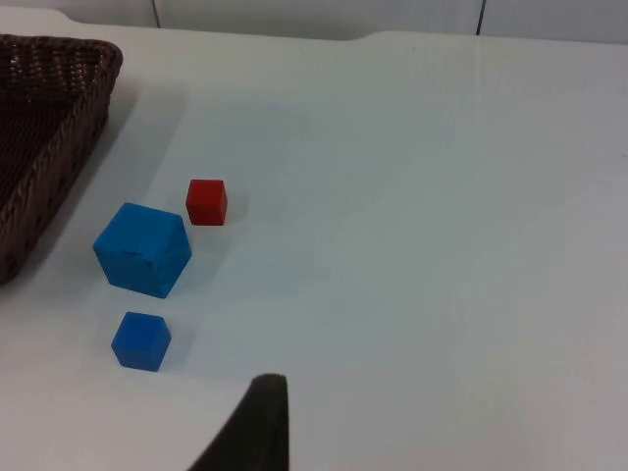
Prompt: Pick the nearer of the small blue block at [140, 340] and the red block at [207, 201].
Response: the small blue block

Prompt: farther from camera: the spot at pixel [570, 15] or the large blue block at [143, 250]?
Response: the spot at pixel [570, 15]

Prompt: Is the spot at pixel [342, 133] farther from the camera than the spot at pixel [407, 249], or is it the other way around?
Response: the spot at pixel [342, 133]

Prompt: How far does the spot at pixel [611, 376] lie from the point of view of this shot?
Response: about 44.2 cm

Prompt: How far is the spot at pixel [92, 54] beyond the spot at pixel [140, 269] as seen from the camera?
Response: about 13.2 cm

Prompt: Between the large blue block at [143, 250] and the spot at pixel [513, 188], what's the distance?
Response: about 34.6 cm

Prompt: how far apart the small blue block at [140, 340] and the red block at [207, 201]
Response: about 14.4 cm

